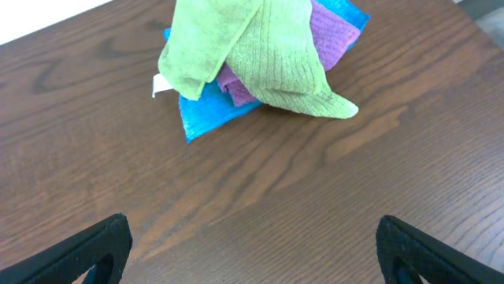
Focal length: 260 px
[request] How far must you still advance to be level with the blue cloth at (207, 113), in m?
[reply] It's 0.205 m.
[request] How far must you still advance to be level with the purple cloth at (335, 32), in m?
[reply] It's 0.257 m.
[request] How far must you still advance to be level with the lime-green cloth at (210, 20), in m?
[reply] It's 0.213 m.
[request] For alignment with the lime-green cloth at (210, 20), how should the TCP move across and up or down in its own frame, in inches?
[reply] You'd move 1.6 in left and 2.9 in up.
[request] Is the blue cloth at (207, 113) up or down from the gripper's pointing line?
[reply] Move the gripper down.
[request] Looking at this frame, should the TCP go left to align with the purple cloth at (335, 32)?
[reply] No.
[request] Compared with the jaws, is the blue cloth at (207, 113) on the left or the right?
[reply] Hmm, left.
